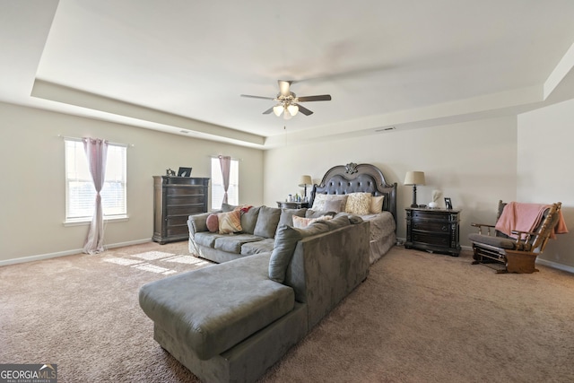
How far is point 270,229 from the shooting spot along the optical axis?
3.89 meters

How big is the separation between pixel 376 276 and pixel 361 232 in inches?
30.4

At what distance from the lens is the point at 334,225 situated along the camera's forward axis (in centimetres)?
252

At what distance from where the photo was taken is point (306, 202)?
648 cm

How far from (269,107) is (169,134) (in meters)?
2.69

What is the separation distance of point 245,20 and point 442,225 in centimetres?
440

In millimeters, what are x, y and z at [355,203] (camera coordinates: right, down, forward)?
(1470, 250, 5191)

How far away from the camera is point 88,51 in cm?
270

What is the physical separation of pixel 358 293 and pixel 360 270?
286mm

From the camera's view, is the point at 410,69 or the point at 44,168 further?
the point at 44,168

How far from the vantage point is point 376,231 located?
399cm

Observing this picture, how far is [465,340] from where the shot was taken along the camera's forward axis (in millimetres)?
1933

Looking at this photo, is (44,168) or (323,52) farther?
(44,168)

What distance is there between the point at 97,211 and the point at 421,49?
18.7ft

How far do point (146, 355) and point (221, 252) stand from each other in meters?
1.96

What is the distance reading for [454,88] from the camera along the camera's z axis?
11.9 feet

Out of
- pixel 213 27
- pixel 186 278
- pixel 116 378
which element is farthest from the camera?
pixel 213 27

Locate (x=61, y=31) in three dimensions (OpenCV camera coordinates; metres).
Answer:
(-2.19, -1.55, 2.35)

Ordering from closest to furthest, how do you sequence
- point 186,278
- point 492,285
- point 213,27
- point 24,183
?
point 186,278
point 213,27
point 492,285
point 24,183

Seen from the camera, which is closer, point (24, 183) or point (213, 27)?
point (213, 27)

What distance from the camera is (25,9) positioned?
185 cm

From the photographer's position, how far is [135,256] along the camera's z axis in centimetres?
425

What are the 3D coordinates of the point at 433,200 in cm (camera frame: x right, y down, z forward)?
(284, 17, 470)
